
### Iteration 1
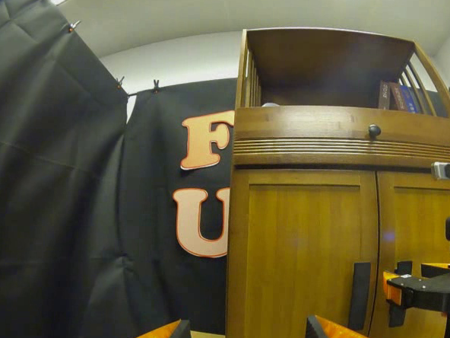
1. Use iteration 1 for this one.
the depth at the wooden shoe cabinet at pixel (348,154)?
Somewhere near 44 centimetres.
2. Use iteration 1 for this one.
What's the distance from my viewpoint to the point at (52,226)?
Estimated at 68 centimetres.

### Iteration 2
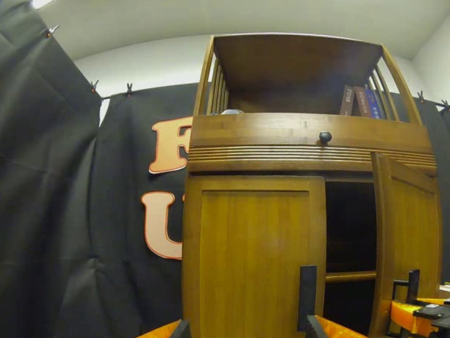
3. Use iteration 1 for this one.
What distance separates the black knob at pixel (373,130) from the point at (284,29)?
About 57 centimetres, straight-line.

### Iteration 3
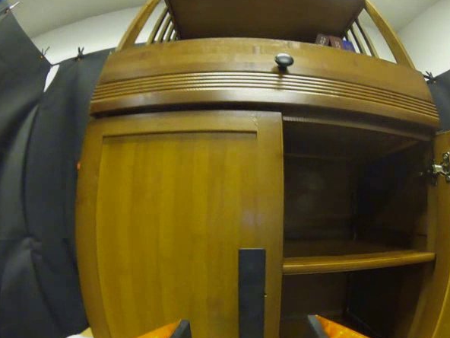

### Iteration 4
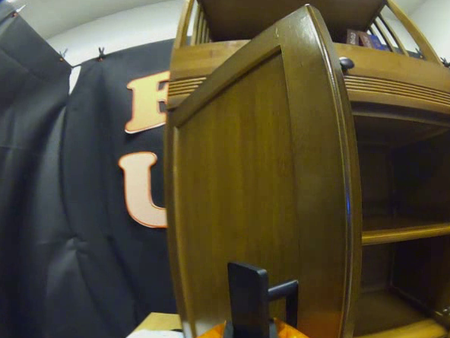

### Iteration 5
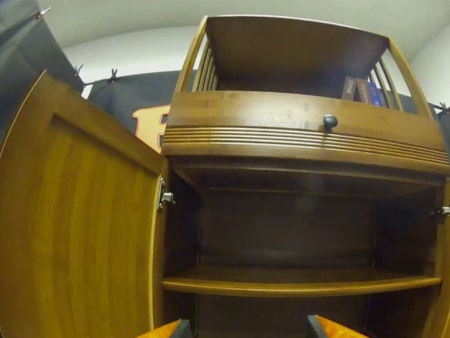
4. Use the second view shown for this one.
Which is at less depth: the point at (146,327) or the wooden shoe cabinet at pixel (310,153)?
The wooden shoe cabinet at pixel (310,153), by the look of it.
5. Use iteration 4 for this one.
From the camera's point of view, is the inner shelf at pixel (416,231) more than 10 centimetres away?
Yes
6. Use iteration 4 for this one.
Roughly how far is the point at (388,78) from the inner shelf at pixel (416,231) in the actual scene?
~31 centimetres
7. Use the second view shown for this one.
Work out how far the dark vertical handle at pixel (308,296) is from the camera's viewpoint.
36 centimetres.
